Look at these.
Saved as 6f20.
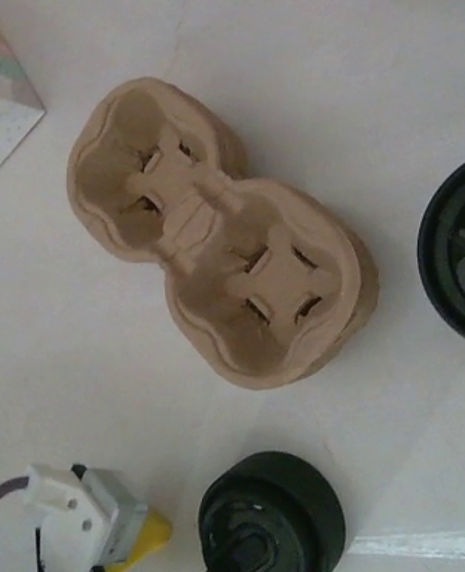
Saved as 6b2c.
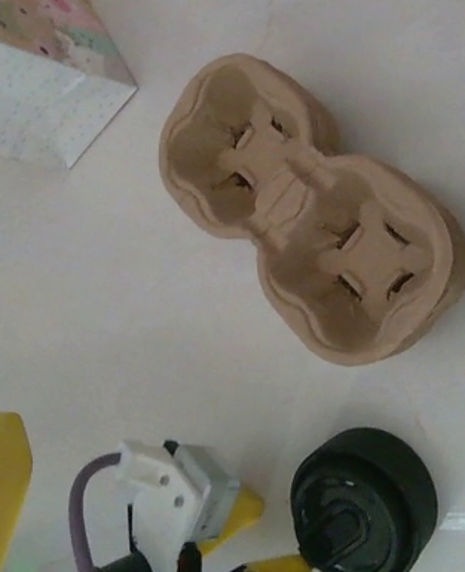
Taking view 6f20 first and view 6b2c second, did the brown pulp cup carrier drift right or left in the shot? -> right
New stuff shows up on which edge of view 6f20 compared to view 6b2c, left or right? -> right
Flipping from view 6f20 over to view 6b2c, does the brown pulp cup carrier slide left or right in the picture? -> right
